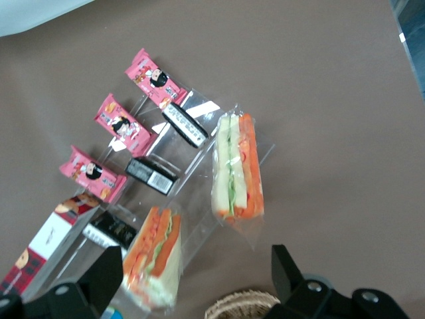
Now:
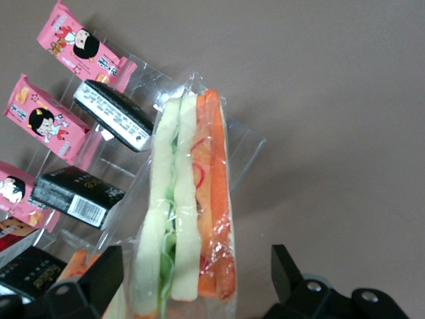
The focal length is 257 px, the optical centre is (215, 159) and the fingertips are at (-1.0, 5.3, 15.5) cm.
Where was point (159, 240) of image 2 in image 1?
[227, 183]
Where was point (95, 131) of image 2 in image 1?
[162, 134]
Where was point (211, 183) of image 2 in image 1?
[250, 160]
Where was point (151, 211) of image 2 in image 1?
[220, 170]
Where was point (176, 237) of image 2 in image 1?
[234, 183]
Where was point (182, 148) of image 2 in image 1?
[234, 143]
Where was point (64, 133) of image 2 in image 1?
[135, 135]
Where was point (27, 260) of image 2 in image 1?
[107, 218]
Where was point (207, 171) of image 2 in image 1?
[247, 154]
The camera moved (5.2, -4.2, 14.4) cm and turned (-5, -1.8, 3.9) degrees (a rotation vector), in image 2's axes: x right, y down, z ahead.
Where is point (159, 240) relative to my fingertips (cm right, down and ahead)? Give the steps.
Match in image 1: (227, 183)
Lens distortion: small
Without the rotation = (227, 183) rotated by (5, 1.8, -3.9) degrees = (236, 159)
Disparity in y = 159 − 240 = -81 px
Pixels from centre = 159 − 159 = 0 px
Depth = (focal length × move down − pixels from centre × move ahead) ÷ disparity = (257 × (-4.2) − 0 × 14.4) ÷ (-81) = (-1079.4 − 0) ÷ (-81) = -1079.4 ÷ (-81) = 13.3 cm
Right of the camera = (x − centre x) × depth ÷ focal length = (159 − 215) × 13.3 ÷ 257 = -2.9 cm
Down from the camera = (y − centre y) × depth ÷ focal length = (240 − 159) × 13.3 ÷ 257 = 4.2 cm
Offset = (right, down, depth) − fingertips = (-2.9, 4.2, 13.3) − (-1.0, 5.3, 15.5) = (-1.9, -1.1, -2.2) cm
Between the fingers? maybe
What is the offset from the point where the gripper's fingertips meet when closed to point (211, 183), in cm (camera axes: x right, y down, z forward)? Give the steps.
Match in image 1: (250, 160)
Lens distortion: small
Without the rotation = (250, 160) rotated by (5, 1.8, -3.9) degrees = (258, 135)
Disparity in y = 135 − 183 = -48 px
Pixels from centre = 135 − 159 = -24 px
Depth = (focal length × move down − pixels from centre × move ahead) ÷ disparity = (257 × (-4.2) − (-24) × 14.4) ÷ (-48) = (-1079.4 − (-345.6)) ÷ (-48) = -733.8 ÷ (-48) = 15.3 cm
Right of the camera = (x − centre x) × depth ÷ focal length = (211 − 215) × 15.3 ÷ 257 = -0.2 cm
Down from the camera = (y − centre y) × depth ÷ focal length = (183 − 159) × 15.3 ÷ 257 = 1.4 cm
Offset = (right, down, depth) − fingertips = (-0.2, 1.4, 15.3) − (-1.0, 5.3, 15.5) = (0.8, -3.9, -0.2) cm
Between the fingers? no
